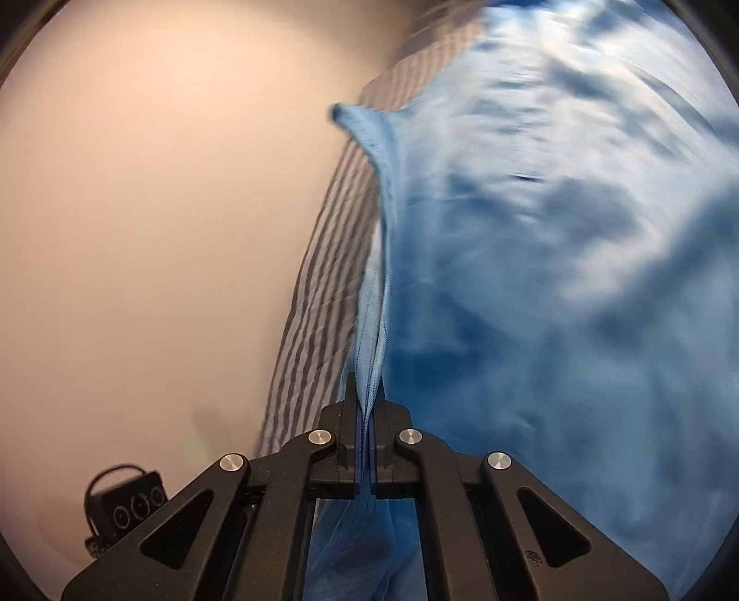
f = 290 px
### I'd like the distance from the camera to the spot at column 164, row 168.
32.0 cm

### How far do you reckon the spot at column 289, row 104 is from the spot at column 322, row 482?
57.7 cm

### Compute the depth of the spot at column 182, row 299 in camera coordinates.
37.3 cm

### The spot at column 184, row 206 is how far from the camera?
35.4 cm

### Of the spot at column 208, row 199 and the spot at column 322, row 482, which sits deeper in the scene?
the spot at column 208, row 199

